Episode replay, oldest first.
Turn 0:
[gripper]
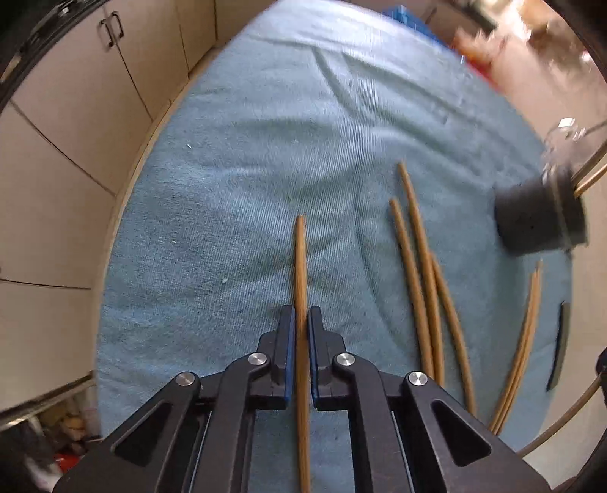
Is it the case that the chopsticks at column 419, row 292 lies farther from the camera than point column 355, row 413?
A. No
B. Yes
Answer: B
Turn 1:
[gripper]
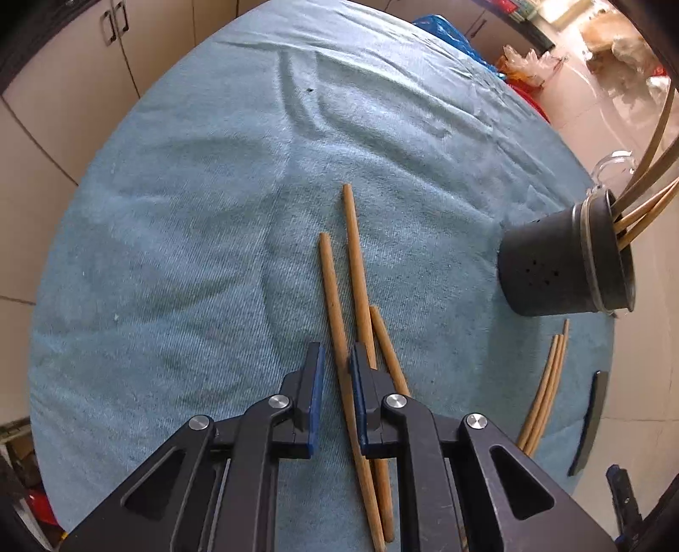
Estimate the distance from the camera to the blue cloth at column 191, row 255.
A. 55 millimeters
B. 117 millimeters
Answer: B
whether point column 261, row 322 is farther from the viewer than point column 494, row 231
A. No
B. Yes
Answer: A
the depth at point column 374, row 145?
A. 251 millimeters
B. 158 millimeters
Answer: B
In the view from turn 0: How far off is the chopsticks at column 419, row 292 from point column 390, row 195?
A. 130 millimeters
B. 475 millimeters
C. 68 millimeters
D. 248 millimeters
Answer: C
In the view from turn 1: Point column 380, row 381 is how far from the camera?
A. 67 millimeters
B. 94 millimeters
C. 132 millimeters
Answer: B
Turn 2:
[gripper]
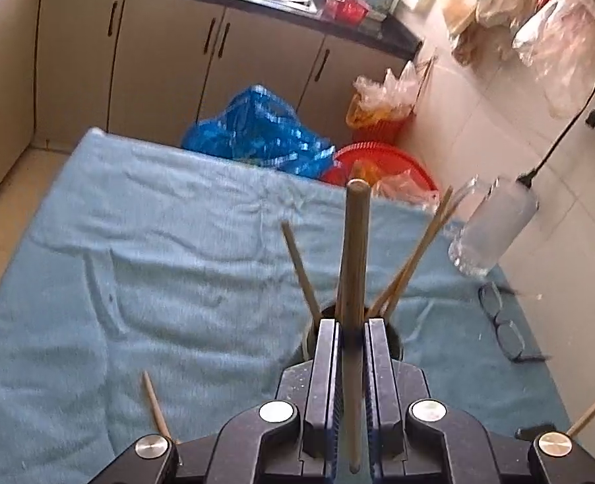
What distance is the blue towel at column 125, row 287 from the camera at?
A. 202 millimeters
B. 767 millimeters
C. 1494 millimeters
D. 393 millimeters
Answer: D
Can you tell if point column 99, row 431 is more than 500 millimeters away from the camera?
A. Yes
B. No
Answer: B
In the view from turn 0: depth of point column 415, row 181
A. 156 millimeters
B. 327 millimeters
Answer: A
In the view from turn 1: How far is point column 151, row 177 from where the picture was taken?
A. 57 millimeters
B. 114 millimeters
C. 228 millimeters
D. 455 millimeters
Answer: B
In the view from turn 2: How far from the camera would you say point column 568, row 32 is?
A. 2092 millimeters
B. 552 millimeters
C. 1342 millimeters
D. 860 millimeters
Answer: B
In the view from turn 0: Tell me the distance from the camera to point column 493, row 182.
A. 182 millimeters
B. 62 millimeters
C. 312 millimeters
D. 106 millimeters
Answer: A
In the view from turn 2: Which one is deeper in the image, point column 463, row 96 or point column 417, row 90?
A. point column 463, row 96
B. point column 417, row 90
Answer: B
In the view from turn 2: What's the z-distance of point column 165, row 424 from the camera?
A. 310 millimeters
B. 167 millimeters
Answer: A
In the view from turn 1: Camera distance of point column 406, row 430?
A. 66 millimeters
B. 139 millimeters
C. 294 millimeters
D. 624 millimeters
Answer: A
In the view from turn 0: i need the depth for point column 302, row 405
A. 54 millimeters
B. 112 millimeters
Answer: B
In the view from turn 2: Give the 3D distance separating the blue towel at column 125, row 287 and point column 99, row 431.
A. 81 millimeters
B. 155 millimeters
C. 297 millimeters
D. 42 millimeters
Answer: B
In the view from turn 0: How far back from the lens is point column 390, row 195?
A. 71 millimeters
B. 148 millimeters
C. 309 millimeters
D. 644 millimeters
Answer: B
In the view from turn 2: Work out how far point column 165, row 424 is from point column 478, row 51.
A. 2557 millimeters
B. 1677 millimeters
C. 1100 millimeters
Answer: C
